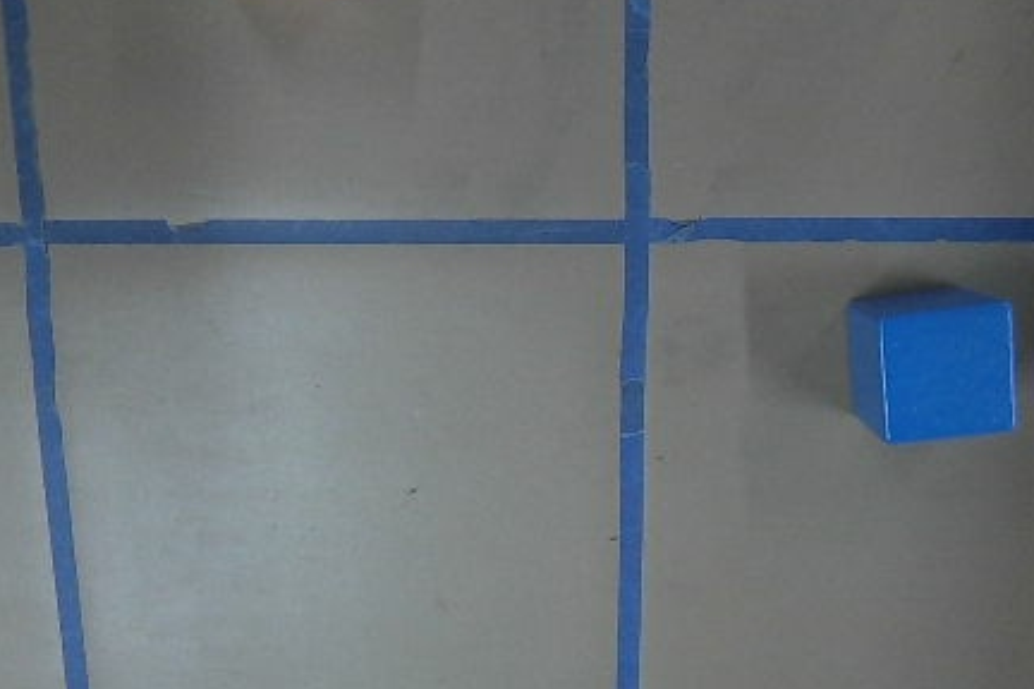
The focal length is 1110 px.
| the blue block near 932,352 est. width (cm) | 6.2 |
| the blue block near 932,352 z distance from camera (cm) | 41.1 |
